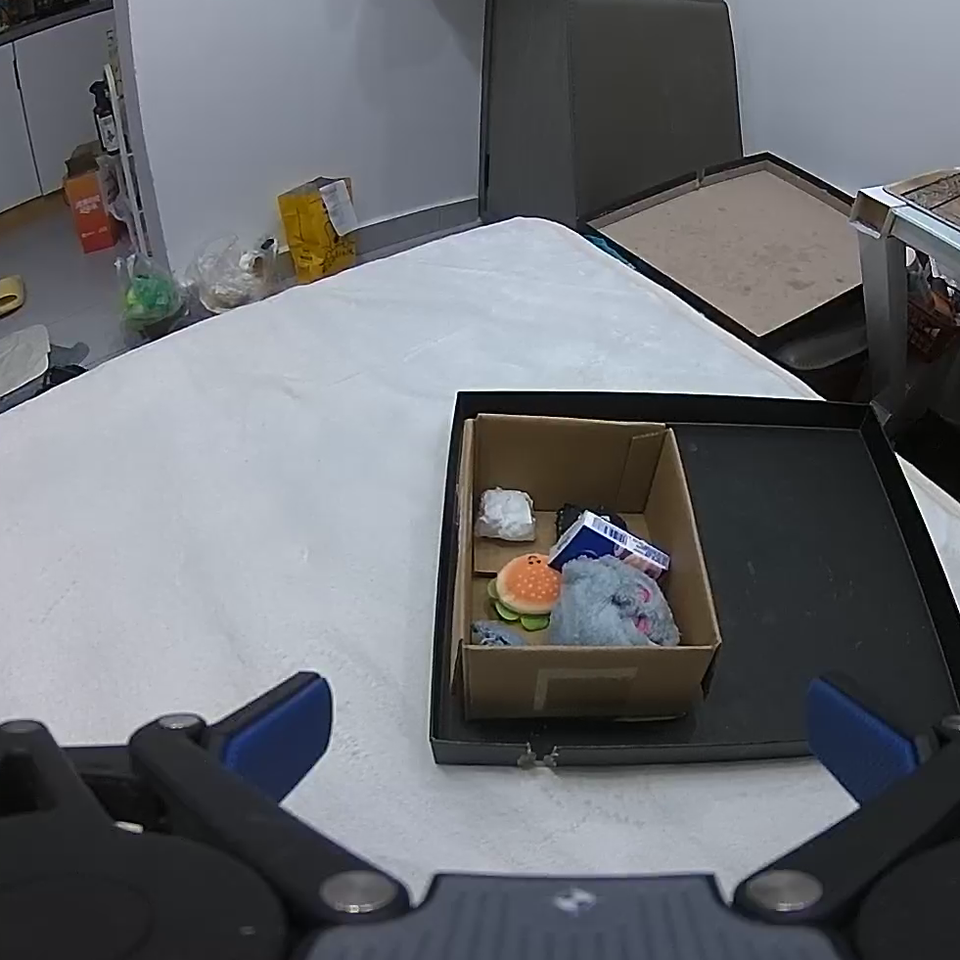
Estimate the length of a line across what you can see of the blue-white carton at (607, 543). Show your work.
Real size ≈ 7.1 cm
Opposite edges: (557, 538), (658, 548)
Apparent size = √((658 − 557)² + (548 − 538)²) = 101 px
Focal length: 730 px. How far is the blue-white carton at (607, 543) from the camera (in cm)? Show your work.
Depth = focal length × real size / apparent size = 730 × 7.1 / 101 = 51.3 cm
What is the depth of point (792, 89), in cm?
107.0
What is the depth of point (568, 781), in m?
0.447
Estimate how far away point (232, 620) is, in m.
0.506
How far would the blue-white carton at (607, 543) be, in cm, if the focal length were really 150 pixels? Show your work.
Depth = focal length × real size / apparent size = 150 × 7.1 / 101 = 10.5 cm
